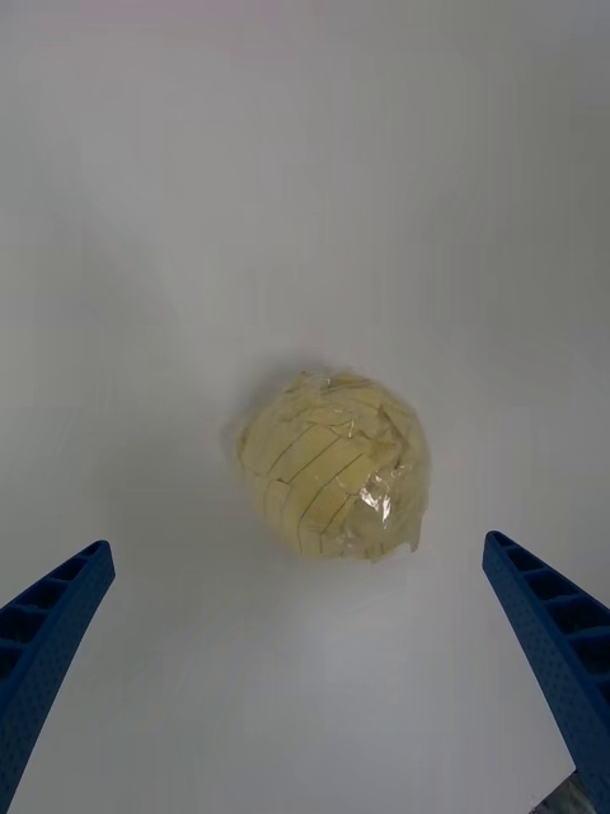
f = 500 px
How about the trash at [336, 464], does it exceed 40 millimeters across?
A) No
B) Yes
B) Yes
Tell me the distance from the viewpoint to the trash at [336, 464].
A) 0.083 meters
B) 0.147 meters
B) 0.147 meters
